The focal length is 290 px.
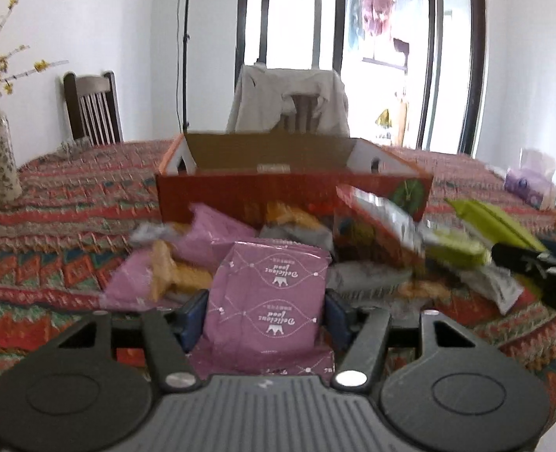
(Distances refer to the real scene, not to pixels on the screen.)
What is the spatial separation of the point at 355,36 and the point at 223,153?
250.8 cm

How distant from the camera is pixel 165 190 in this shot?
0.28 m

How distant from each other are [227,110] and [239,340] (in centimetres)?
198.2

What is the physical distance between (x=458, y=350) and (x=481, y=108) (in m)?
3.15

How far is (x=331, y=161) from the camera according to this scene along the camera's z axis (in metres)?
0.54

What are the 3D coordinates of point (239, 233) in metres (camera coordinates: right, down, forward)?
(-0.034, 0.007, 0.257)

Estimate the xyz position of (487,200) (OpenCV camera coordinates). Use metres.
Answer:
(0.430, -0.052, 0.484)

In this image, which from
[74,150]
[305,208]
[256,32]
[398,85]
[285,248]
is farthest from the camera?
[398,85]

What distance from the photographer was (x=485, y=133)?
2.28m

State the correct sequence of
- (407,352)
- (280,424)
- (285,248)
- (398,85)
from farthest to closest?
1. (398,85)
2. (407,352)
3. (285,248)
4. (280,424)

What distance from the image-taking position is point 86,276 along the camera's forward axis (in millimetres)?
225

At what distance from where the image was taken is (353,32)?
2.20m

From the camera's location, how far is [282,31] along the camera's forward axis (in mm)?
1825

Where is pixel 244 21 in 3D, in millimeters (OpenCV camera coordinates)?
(-221, -1434, 1670)

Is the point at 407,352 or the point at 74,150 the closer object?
the point at 407,352

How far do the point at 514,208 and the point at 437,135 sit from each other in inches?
93.94

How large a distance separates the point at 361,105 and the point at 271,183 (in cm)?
381.0

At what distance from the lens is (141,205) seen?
1.177 ft

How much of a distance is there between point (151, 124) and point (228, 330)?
1984mm

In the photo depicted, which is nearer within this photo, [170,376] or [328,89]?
[170,376]

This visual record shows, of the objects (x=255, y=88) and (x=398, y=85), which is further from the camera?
(x=398, y=85)

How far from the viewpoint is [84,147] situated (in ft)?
2.02

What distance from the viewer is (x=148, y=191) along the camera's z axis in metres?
0.40
